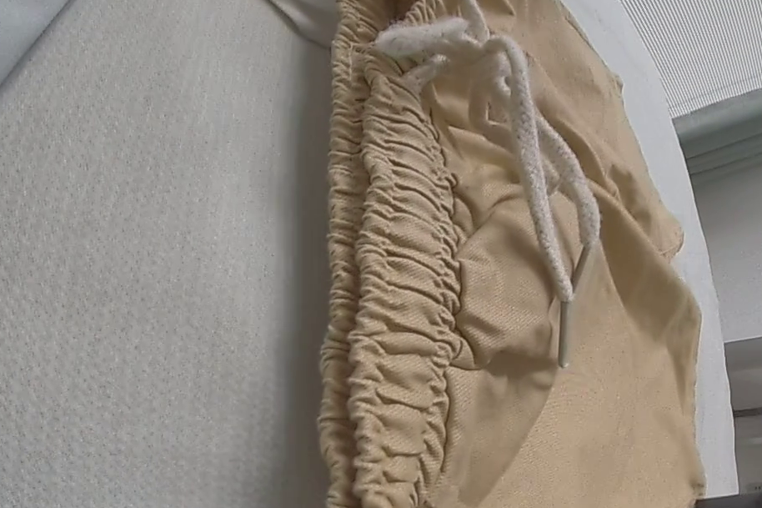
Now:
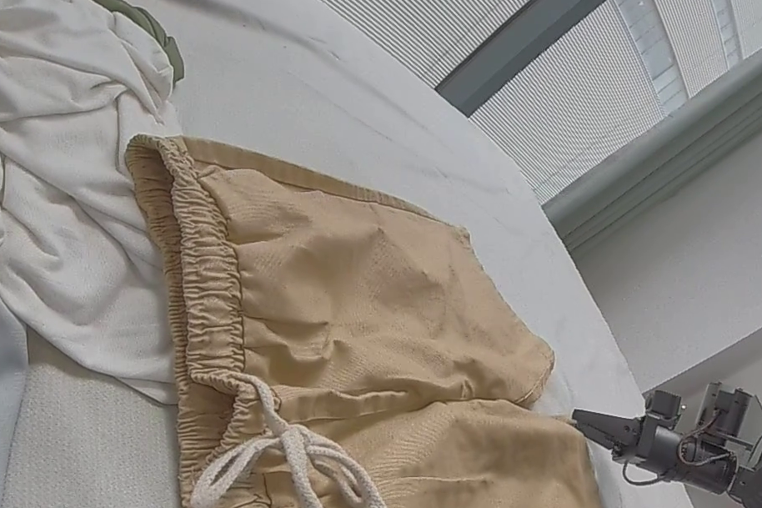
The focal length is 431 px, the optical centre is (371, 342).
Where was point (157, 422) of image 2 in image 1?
[288, 44]
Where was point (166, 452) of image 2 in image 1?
[293, 77]
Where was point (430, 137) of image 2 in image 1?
out of view
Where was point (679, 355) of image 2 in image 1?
[759, 319]
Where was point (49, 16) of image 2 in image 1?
out of view
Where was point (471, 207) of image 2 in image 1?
[619, 63]
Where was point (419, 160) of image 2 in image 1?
out of view
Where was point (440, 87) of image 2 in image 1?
out of view
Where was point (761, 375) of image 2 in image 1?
out of view
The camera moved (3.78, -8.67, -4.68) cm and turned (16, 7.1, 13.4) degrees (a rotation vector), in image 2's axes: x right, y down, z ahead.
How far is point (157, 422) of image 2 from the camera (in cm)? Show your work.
Match in image 1: (288, 44)
Lens distortion: too large to triangulate
Depth by eye ≈ 18.4 cm
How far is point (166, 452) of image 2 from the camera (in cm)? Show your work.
Match in image 1: (293, 77)
Lens distortion: too large to triangulate
Depth by eye ≈ 18.0 cm
